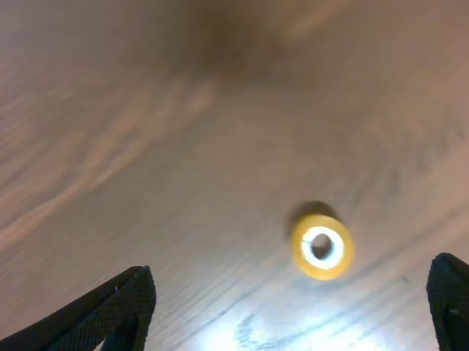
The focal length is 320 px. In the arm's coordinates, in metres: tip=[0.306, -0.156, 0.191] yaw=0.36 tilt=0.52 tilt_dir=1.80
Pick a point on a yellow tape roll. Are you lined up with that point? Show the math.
Yellow tape roll: at (326, 267)
Spot straight below the gripper: (262, 229)
Gap right in the image ≈ 0.057 m
Gap up in the image ≈ -0.032 m
Image right, in the arm's axes = (cos(yaw), sin(yaw)) = (cos(0.36), sin(0.36)) = (0.936, 0.352)
Image up, in the arm's axes = (-sin(yaw), cos(yaw)) = (-0.352, 0.936)
Move = gap right * image right + gap up * image up = 0.057 * (0.936, 0.352) + (-0.032) * (-0.352, 0.936) = (0.065, -0.010) m
Target = tip + move = (0.306, -0.156) + (0.065, -0.010) = (0.371, -0.166) m
Length of the move = sqrt(0.065^2 + (-0.010)^2) = 0.066 m
Lined up (within 0.02 m)? 0.066 >= 0.02, so no
